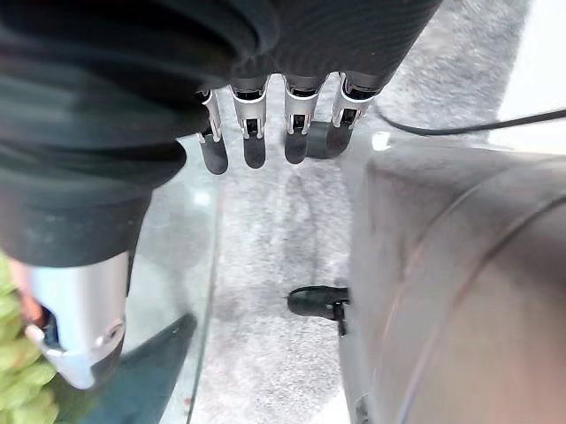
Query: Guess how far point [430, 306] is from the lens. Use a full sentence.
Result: The z-distance from the camera to point [430, 306] is 14.0 cm.
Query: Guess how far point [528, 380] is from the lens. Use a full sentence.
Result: The z-distance from the camera to point [528, 380] is 7.9 cm.
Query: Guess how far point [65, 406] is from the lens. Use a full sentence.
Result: The z-distance from the camera to point [65, 406] is 30.4 cm.
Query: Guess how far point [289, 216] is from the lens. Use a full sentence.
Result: The z-distance from the camera to point [289, 216] is 62.8 cm.
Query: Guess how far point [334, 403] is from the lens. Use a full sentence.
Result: The z-distance from the camera to point [334, 403] is 75.6 cm.
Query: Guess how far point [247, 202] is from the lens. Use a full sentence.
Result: The z-distance from the camera to point [247, 202] is 63.3 cm.
